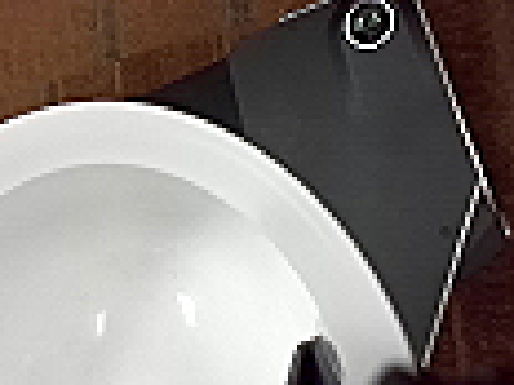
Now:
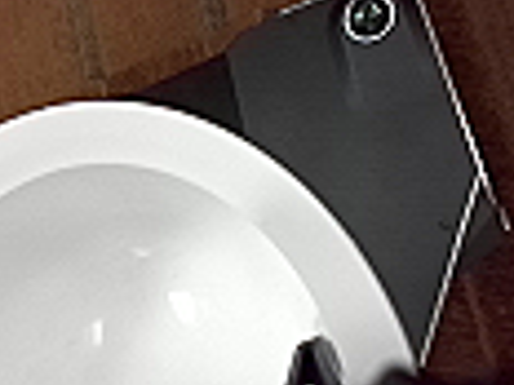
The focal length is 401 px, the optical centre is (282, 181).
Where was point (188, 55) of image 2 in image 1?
[205, 47]
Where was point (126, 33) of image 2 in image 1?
[146, 15]
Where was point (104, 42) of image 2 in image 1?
[123, 21]
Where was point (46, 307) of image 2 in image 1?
[44, 360]
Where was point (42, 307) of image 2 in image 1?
[40, 359]
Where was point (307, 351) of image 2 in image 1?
on the gripper
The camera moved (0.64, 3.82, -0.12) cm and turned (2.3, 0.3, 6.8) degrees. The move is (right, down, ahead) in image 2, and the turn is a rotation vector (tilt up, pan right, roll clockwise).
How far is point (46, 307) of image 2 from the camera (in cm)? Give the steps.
Same point in image 1: (44, 360)
Lens distortion: small
With the camera's turn undone = (44, 360) rotated by (-2.3, -0.3, -6.8) degrees = (61, 408)
Parallax in y = 408 - 307 = 101 px
Pixels from centre = 408 - 181 = 227 px
Depth = (focal length · move down - pixels from centre · move ahead) / parallax = (401 · 3.82 - 227 · (-0.12)) / 101 = (1531.82 - (-27.24)) / 101 = 1559.06 / 101 = 15.4 cm
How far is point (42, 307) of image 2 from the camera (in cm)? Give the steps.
Same point in image 1: (40, 359)
Lens distortion: small
With the camera's turn undone = (40, 359) rotated by (-2.3, -0.3, -6.8) degrees = (56, 408)
Parallax in y = 408 - 307 = 101 px
Pixels from centre = 408 - 181 = 227 px
Depth = (focal length · move down - pixels from centre · move ahead) / parallax = (401 · 3.82 - 227 · (-0.12)) / 101 = (1531.82 - (-27.24)) / 101 = 1559.06 / 101 = 15.4 cm
